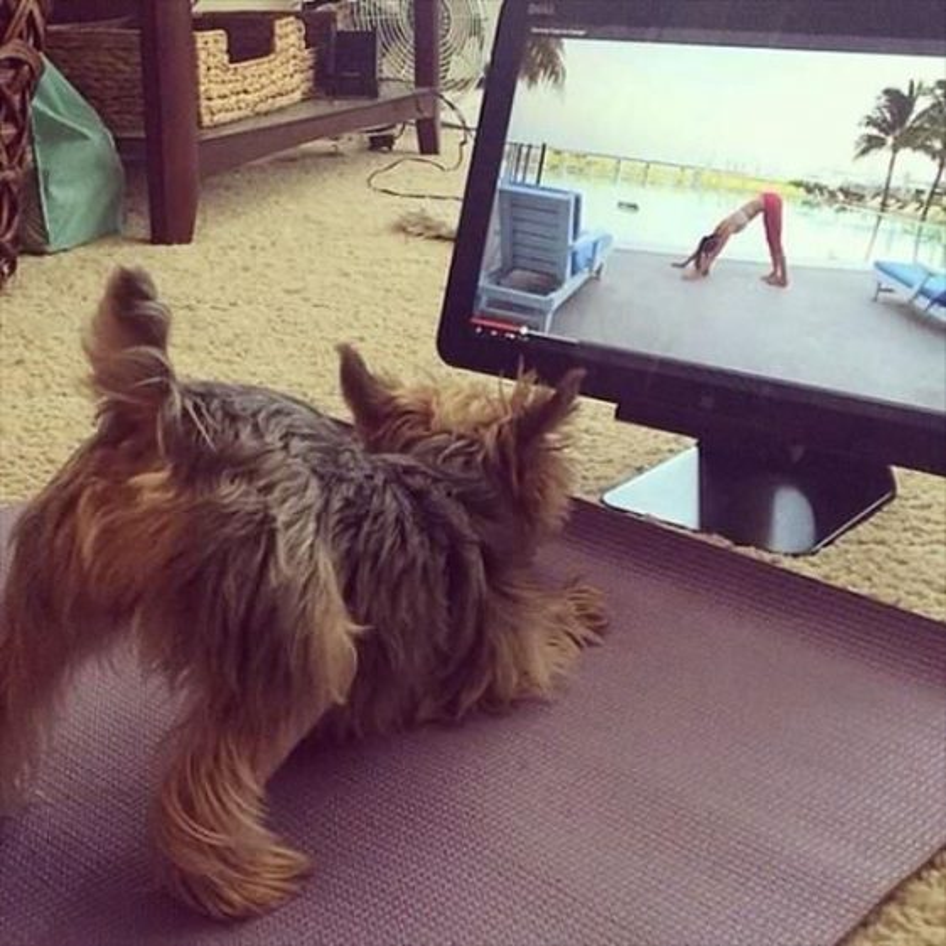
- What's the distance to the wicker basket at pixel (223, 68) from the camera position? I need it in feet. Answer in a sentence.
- The wicker basket at pixel (223, 68) lies at roughly 9.6 feet from the camera.
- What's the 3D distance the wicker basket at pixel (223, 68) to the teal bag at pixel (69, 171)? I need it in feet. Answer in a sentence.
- The 3D distance between the wicker basket at pixel (223, 68) and the teal bag at pixel (69, 171) comes to 1.0 feet.
